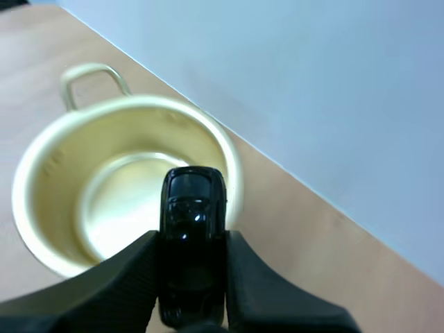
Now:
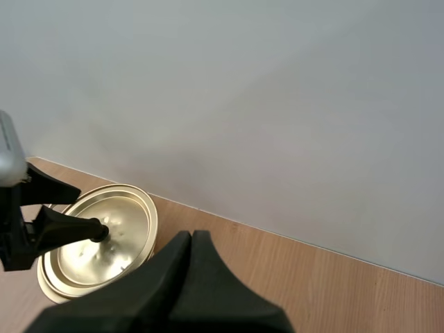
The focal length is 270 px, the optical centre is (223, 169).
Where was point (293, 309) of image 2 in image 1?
out of view
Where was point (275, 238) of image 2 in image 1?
[399, 262]
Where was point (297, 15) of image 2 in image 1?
out of view
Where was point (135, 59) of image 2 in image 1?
out of view
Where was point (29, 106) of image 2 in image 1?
out of view
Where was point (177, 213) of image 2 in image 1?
[252, 163]
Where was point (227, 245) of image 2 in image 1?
[323, 244]
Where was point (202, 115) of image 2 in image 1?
out of view
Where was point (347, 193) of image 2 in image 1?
out of view
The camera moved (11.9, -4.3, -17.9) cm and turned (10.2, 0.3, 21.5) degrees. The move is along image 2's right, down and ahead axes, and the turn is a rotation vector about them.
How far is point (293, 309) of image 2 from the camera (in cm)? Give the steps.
Match in image 1: out of view, so can't triangulate
Depth ≈ 35.5 cm
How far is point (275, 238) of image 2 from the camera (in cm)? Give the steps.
Match in image 1: (399, 262)
Lens distortion: small
With the camera's turn undone = (399, 262) rotated by (-10.2, -0.3, -21.5) degrees = (439, 241)
Disparity in x = 439 - 275 = 164 px
Pixels from centre = 439 - 223 = 216 px
Depth = (focal length · move right - pixels from centre · move ahead) / disparity = (270 · 11.9 - 216 · (-17.9)) / 164 = (3213 - (-3866.4)) / 164 = 7079.4 / 164 = 43.2 cm
